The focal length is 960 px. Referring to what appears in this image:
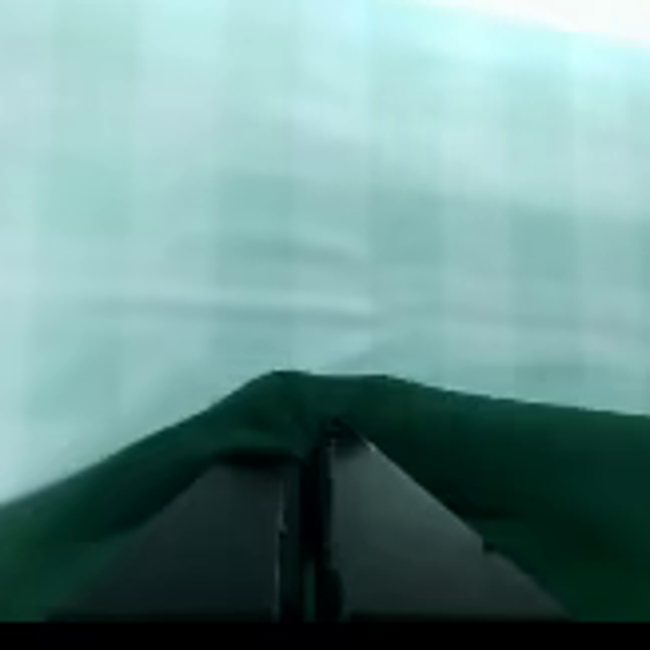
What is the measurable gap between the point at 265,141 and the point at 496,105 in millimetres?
128

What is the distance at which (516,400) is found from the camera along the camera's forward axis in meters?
0.469

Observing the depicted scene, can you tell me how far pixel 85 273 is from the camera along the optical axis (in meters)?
0.417

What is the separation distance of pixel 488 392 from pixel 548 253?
0.265 ft

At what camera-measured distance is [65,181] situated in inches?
16.37

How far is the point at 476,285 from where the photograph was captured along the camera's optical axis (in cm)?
48.2

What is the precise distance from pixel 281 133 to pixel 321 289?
0.076 m

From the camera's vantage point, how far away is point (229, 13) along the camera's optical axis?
45.3 cm

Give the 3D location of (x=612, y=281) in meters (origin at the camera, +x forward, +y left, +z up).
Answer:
(0.506, -0.152, 0.023)

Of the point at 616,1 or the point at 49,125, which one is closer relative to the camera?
the point at 49,125

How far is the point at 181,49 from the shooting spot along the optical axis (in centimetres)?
44.2

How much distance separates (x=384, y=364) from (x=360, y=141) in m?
0.110

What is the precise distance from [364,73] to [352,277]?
10.3 centimetres

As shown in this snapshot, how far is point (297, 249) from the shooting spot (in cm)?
45.3

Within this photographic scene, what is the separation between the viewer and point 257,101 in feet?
1.480

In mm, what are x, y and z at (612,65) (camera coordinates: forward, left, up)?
(523, -158, 143)

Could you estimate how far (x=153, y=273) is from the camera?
42.7 centimetres

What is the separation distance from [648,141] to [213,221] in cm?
25.7

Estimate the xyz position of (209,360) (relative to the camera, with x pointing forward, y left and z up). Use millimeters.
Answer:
(428, 51, -16)
